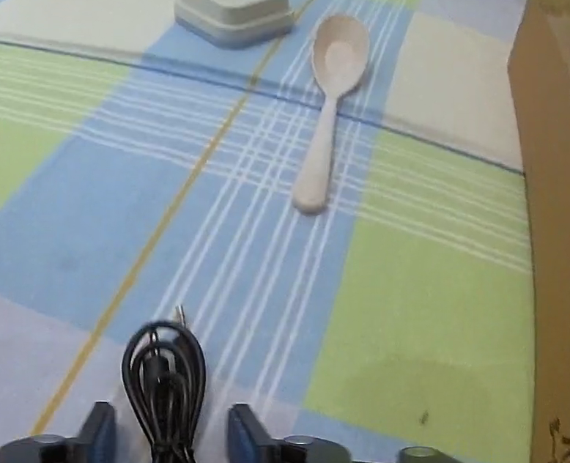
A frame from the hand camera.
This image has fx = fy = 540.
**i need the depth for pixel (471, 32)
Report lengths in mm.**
I'd estimate 406 mm.

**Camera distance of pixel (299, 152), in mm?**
About 272 mm.

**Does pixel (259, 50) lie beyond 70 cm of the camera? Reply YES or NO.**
NO

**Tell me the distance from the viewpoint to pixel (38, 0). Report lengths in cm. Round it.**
36 cm from the camera.

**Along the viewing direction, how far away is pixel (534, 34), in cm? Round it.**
The camera is 31 cm from pixel (534, 34).

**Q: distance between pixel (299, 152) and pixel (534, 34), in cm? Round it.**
My estimate is 18 cm.

